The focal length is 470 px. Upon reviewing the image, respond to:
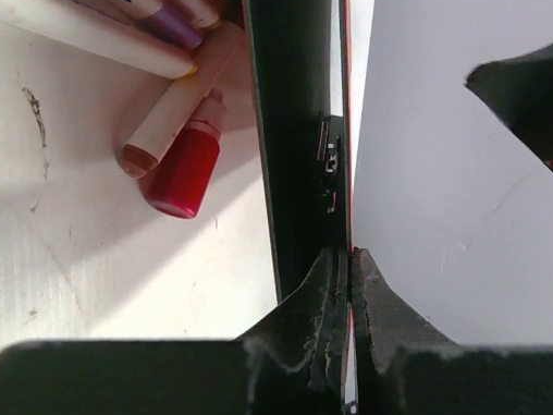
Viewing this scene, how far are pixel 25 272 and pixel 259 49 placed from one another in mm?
92

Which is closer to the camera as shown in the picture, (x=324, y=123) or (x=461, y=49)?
(x=324, y=123)

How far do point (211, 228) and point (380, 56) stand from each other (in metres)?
0.473

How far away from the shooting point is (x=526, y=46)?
0.577 metres

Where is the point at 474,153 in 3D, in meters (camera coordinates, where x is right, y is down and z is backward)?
(0.279, -0.077, -0.633)

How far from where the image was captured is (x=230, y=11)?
0.213 metres

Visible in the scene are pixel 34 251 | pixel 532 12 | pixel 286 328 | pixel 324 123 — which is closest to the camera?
pixel 286 328

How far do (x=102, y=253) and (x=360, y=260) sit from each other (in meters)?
0.097

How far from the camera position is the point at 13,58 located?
0.131 m

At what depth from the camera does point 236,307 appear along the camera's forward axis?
307 millimetres

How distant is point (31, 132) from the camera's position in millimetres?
139

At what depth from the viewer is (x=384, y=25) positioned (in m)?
0.624

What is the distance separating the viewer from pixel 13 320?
0.143m

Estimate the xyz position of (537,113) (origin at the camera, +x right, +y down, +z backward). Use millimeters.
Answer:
(187, -67, -313)

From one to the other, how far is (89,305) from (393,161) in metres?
0.558

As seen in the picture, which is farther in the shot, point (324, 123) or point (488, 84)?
point (488, 84)

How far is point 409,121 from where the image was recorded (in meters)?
0.649

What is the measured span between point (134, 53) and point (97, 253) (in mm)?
68

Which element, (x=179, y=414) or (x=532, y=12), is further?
(x=532, y=12)

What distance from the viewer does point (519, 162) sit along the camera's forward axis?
617 mm

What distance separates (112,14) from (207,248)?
12.9 cm

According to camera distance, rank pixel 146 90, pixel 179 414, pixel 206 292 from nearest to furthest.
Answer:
pixel 179 414
pixel 146 90
pixel 206 292

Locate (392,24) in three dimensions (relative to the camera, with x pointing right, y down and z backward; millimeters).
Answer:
(158, -249, -621)
